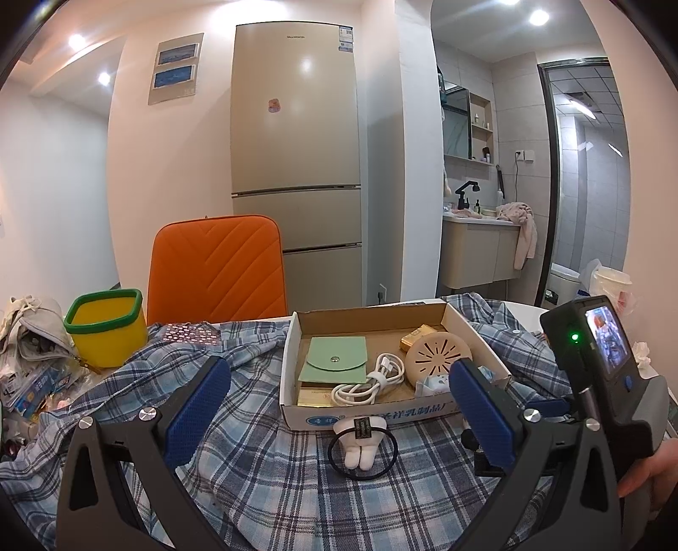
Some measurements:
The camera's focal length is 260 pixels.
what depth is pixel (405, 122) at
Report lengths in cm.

104.3 centimeters

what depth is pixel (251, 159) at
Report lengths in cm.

86.6 centimeters

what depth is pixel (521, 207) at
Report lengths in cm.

142.0 centimeters

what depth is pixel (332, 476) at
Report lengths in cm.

17.5 centimeters

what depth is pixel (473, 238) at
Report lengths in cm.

133.7 centimeters

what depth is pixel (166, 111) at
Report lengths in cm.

103.0 centimeters

